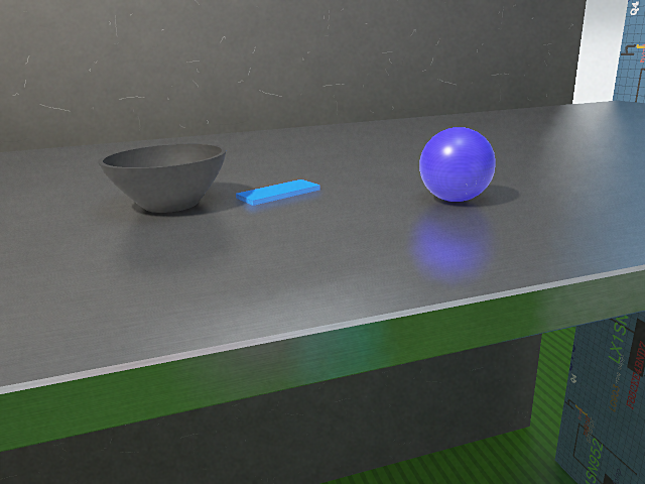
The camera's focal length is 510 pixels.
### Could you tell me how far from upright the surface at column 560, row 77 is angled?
roughly 0°

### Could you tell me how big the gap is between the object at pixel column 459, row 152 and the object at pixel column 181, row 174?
roughly 0.154m

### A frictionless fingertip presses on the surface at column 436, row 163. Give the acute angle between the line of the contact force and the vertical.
roughly 78°

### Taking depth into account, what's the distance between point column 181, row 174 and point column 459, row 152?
roughly 0.202m

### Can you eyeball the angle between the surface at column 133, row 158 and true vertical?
roughly 23°

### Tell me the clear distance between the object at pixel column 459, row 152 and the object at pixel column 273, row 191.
roughly 0.091m

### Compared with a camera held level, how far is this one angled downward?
roughly 21°

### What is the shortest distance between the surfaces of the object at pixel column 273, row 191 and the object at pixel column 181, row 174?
roughly 0.021m

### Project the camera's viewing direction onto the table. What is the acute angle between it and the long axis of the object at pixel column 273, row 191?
roughly 54°

